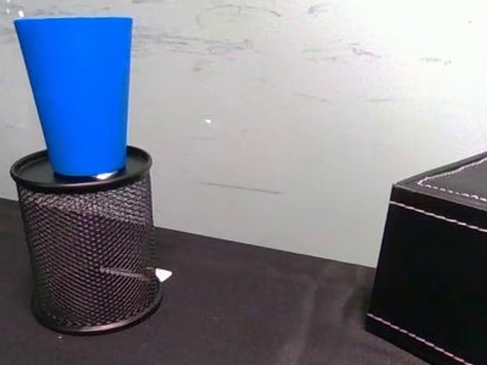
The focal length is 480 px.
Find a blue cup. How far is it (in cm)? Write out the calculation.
Position in the image: (76, 56)
Endpoints: (34, 97), (127, 97)
Size in pixels = 127 − 34 = 93 px
True size ≈ 5.0 cm
Distance from the camera = focal length × true size / size in pixels = 480 × 5.0 / 93 = 25.8 cm
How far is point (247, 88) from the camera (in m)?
0.627
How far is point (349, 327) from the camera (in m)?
0.301
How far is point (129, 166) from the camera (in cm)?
28.8
